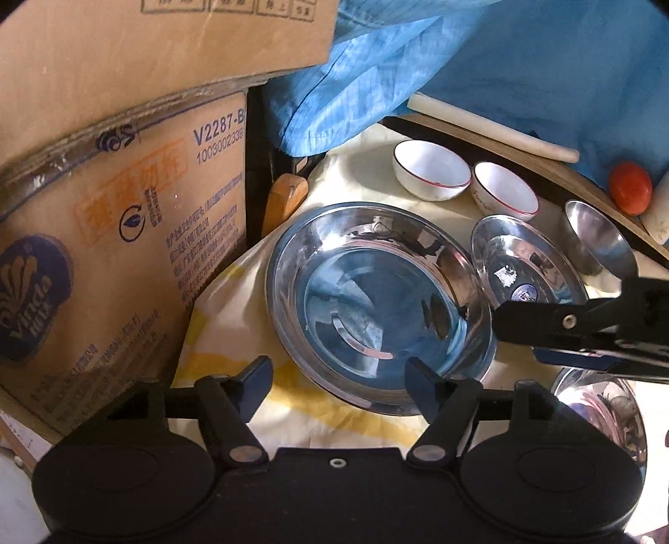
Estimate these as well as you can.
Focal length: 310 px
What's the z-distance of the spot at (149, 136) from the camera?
The spot at (149, 136) lies at roughly 10.6 centimetres from the camera.
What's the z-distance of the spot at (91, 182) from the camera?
The spot at (91, 182) lies at roughly 8.5 centimetres from the camera.
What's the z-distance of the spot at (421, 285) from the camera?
The spot at (421, 285) lies at roughly 22.1 centimetres from the camera.
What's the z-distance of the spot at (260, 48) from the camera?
The spot at (260, 48) lies at roughly 8.7 centimetres from the camera.
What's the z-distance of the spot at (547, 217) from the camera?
The spot at (547, 217) lies at roughly 33.2 centimetres from the camera.
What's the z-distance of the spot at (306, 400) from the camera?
The spot at (306, 400) lies at roughly 18.1 centimetres from the camera.
